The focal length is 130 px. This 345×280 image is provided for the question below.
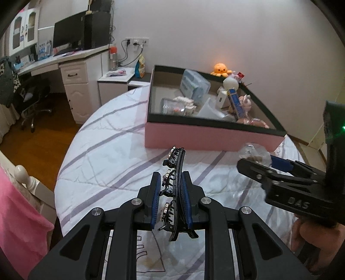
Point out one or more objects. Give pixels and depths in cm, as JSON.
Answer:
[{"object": "white desk", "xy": [73, 71], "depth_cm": 72.6}, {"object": "black hair clip", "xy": [175, 178], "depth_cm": 11.0}]

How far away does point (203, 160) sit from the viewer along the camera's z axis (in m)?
0.18

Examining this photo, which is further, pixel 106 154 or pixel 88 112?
pixel 88 112

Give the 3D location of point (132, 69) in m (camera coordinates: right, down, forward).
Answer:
(-0.373, -0.718, 1.145)

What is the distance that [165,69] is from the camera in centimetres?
30.9

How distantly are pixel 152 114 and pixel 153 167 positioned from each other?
6.5 cm

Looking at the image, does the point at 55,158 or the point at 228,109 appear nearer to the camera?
the point at 228,109

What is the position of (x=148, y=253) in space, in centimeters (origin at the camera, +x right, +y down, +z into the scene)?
(-2.0, 10.5, 9.2)

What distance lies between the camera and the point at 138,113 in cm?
23.8

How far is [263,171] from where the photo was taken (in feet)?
0.36

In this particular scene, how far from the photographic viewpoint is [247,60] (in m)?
1.03

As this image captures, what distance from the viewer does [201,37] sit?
0.94 m

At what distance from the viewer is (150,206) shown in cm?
7.1

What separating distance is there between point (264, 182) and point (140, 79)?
1.21m

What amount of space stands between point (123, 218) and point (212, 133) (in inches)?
5.98

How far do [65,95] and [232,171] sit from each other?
2.23 metres

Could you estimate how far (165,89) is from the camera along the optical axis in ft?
1.04

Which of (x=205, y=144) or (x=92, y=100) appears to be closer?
(x=205, y=144)
